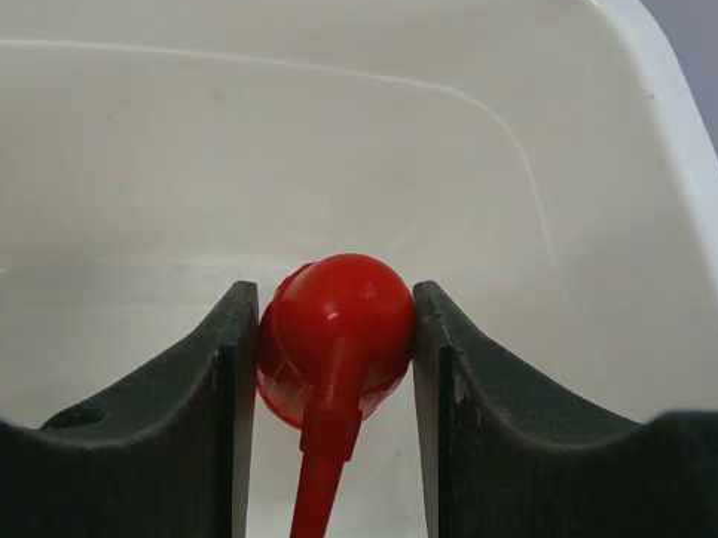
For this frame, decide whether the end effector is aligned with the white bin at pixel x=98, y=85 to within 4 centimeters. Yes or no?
No.
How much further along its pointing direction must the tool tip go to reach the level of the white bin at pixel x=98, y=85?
0.064 meters.
